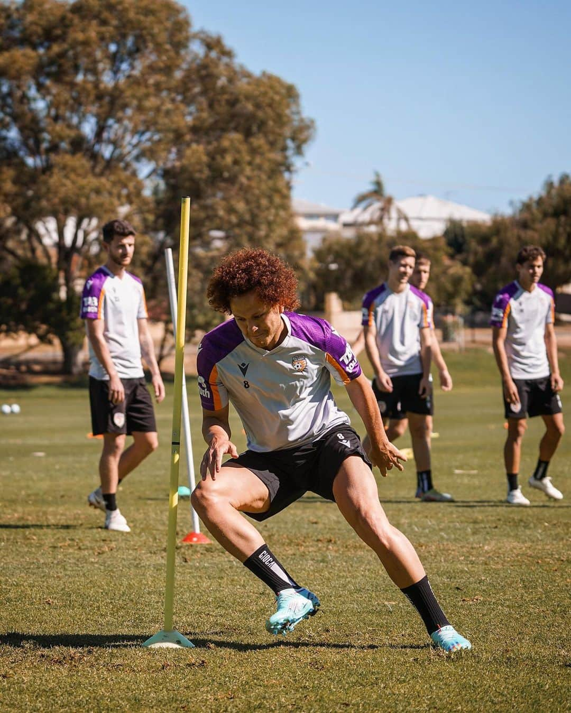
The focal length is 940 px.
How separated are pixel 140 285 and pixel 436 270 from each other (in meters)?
57.6

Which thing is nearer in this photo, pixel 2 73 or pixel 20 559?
pixel 20 559

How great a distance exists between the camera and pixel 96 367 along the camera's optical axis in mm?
8703

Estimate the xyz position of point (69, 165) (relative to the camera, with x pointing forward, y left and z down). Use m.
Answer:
(38.00, 8.69, -7.70)

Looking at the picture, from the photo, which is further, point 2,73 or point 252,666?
point 2,73

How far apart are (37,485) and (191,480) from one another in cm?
443

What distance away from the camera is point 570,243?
6656cm

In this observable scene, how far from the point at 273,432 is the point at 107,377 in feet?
12.4

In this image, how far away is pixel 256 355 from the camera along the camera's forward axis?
5012mm

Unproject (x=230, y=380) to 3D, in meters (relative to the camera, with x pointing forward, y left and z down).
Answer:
(5.10, 0.30, 0.13)

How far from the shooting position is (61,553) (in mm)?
7559

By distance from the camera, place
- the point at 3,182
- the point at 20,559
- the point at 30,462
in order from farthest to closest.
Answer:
the point at 3,182, the point at 30,462, the point at 20,559

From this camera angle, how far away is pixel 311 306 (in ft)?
219

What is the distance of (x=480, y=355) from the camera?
49531 mm

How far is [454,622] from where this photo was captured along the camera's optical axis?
538 cm

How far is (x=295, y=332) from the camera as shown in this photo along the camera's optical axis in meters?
5.00

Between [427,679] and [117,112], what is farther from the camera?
[117,112]

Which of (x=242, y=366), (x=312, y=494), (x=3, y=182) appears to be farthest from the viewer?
(x=3, y=182)

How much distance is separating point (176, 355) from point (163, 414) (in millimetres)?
23479

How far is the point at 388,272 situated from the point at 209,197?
32691mm

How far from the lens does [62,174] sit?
3791cm

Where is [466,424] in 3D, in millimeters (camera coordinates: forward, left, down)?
(22250, -4267, 1607)

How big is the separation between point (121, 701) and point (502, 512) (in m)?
6.36
